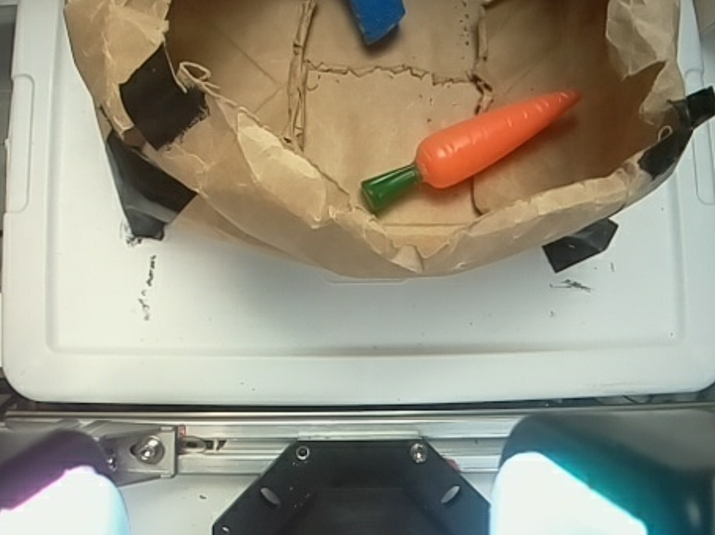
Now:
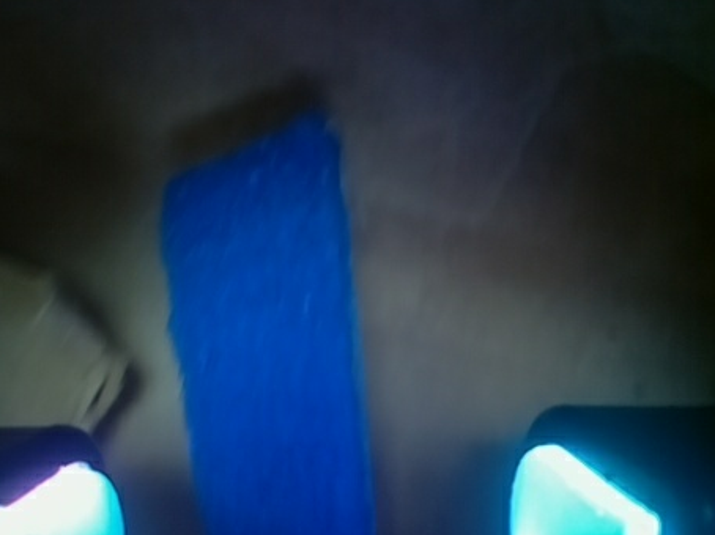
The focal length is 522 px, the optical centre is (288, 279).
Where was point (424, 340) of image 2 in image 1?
out of view
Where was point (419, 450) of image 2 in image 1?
out of view
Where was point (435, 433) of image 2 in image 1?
out of view
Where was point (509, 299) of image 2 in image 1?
out of view
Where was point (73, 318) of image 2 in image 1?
out of view
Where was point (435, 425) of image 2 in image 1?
out of view
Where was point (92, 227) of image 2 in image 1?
out of view
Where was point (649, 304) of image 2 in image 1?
out of view
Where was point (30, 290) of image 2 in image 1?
out of view
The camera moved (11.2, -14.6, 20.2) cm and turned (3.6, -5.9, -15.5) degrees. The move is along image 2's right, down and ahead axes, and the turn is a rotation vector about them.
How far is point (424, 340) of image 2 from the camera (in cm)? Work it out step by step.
Same point in image 1: out of view, so can't triangulate
Estimated depth ≈ 9.2 cm
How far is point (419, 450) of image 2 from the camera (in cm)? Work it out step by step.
Same point in image 1: out of view, so can't triangulate
Estimated depth ≈ 8.9 cm
